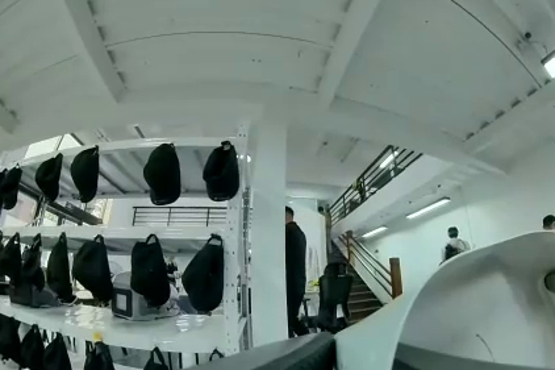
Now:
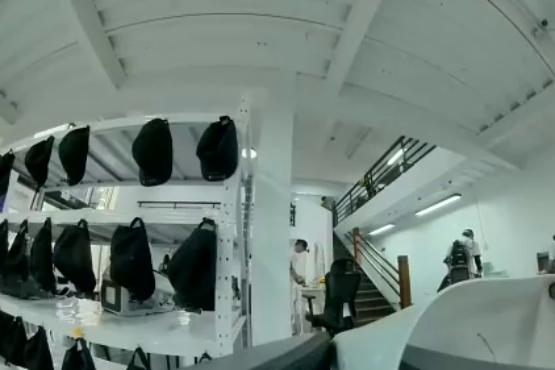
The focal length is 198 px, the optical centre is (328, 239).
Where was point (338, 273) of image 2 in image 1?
[331, 276]
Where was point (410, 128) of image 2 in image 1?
[398, 138]
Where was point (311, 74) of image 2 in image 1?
[303, 89]
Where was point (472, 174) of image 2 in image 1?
[460, 178]
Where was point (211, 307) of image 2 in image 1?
[220, 310]
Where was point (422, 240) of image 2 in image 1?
[413, 242]
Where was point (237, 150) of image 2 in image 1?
[238, 173]
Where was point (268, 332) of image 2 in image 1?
[267, 333]
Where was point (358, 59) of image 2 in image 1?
[347, 75]
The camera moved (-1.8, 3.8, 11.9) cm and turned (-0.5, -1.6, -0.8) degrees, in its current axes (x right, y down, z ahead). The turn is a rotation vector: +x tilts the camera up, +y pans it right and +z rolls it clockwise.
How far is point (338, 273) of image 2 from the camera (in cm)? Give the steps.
Match in image 1: (331, 276)
Lens distortion: small
Corrected for the turn = (331, 276) rotated by (0.5, 1.6, 0.8) degrees = (336, 274)
Disparity in x = 336 - 338 = -2 px, too small to triangulate
Estimated depth: about 213.1 cm
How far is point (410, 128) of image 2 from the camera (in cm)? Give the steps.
Match in image 1: (398, 138)
Lens distortion: too large to triangulate
Estimated depth: about 171.5 cm
